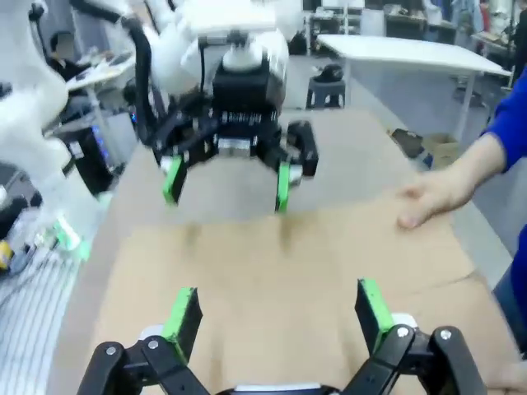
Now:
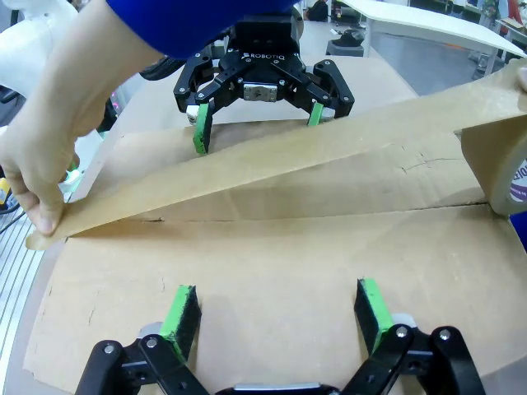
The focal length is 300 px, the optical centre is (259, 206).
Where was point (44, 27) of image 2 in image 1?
[34, 98]
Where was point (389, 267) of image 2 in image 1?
hidden
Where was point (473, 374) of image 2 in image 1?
on the gripper
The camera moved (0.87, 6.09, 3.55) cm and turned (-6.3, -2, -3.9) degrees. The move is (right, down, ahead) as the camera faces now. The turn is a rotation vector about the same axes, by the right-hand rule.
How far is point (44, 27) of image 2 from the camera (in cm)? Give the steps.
In image 1: (34, 98)
Lens distortion: too large to triangulate
Depth by eye ≈ 41.4 cm
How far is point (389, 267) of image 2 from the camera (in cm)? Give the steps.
In image 1: hidden, so can't triangulate
Depth by eye ≈ 19.6 cm
